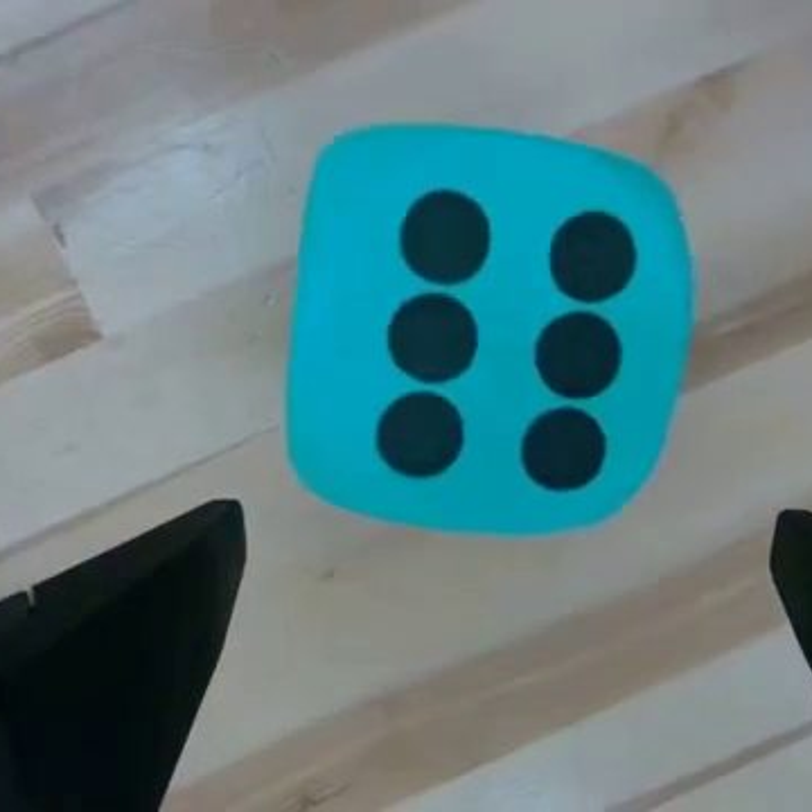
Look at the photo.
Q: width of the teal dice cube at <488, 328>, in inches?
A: 3.1 in
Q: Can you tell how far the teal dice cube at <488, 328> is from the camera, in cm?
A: 14.1 cm
